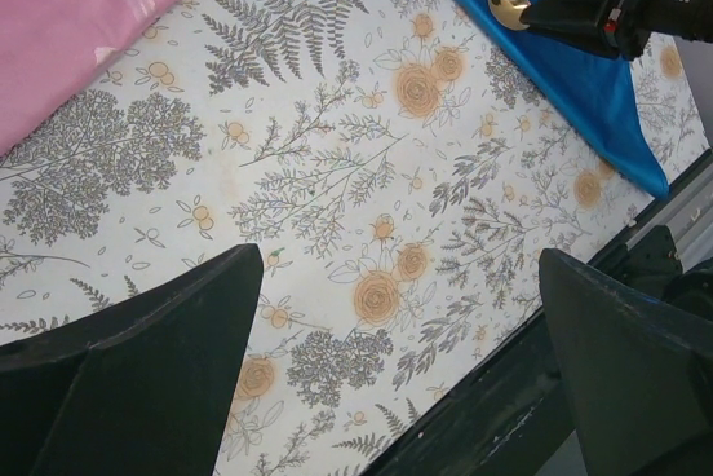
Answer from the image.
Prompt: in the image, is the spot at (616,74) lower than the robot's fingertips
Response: No.

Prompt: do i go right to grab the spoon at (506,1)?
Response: Yes

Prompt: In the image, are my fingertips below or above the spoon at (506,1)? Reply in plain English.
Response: In the image, the fingertips are below the spoon at (506,1).

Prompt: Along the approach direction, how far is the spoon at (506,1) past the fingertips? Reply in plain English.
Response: The axial distance from the jaws to the spoon at (506,1) is 34 cm.

